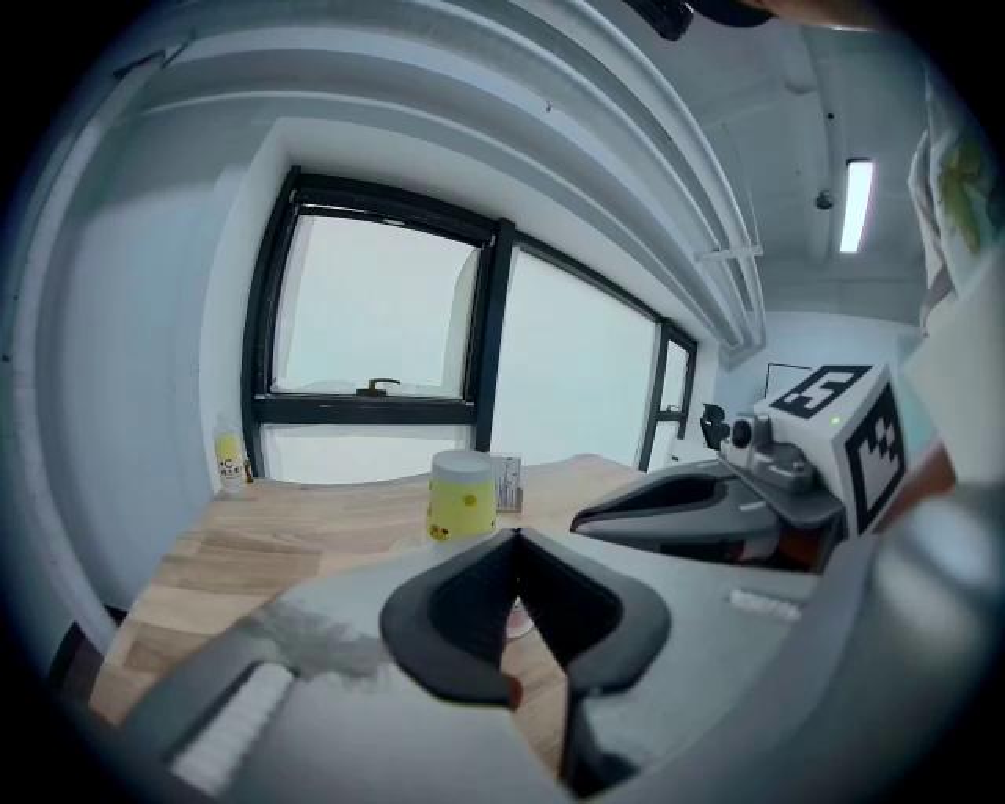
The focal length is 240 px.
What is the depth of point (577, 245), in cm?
104.2
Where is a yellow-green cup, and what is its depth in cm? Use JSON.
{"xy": [462, 481], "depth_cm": 17.8}
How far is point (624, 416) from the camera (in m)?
1.75
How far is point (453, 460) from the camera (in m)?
0.20
